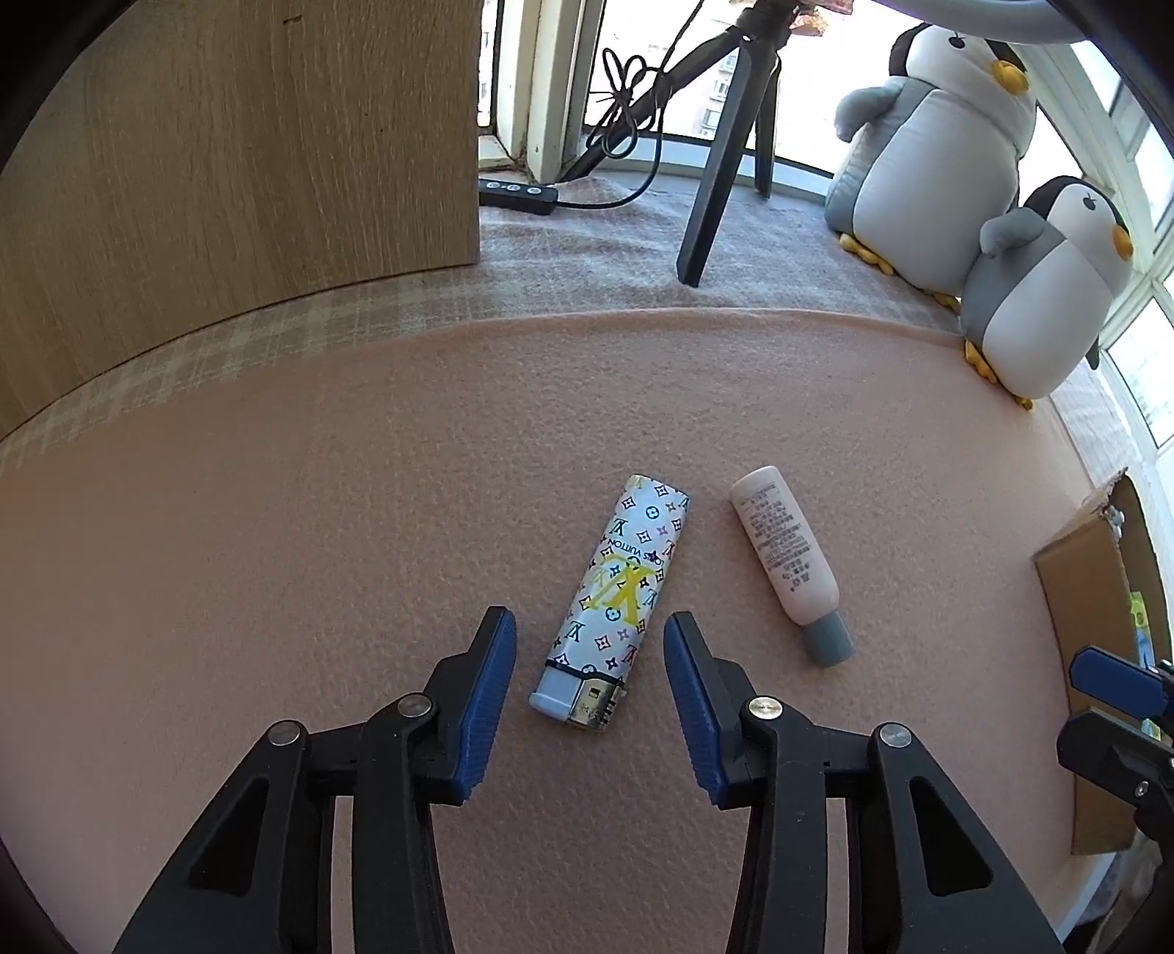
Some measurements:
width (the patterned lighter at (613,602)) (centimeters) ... 2.3
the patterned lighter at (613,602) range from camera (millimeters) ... 129
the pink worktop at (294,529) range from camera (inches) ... 5.3
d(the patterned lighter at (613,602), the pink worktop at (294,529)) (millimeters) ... 112
